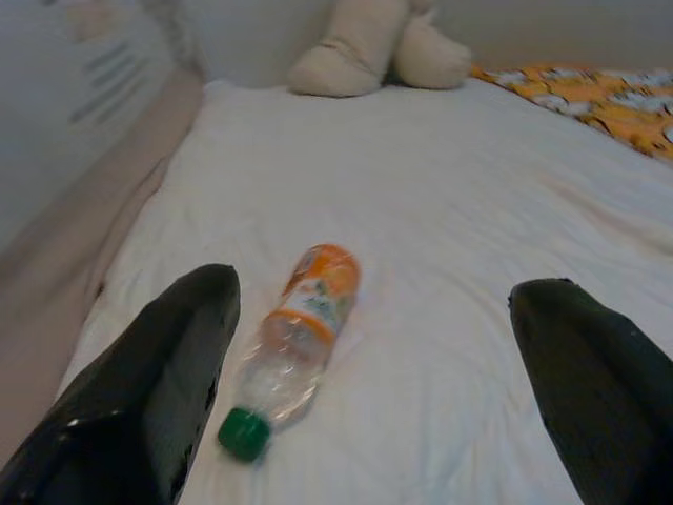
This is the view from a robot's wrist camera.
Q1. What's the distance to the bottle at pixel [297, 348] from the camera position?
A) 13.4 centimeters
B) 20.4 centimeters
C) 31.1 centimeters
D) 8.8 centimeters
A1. C)

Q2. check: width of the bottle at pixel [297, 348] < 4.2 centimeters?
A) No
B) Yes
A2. A)

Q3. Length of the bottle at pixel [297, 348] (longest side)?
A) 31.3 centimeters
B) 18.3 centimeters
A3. B)

